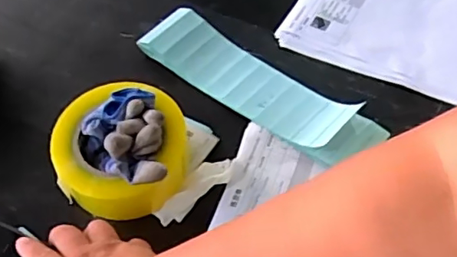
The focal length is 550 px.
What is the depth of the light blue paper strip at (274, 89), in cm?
57.6
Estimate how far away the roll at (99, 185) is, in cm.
52.0
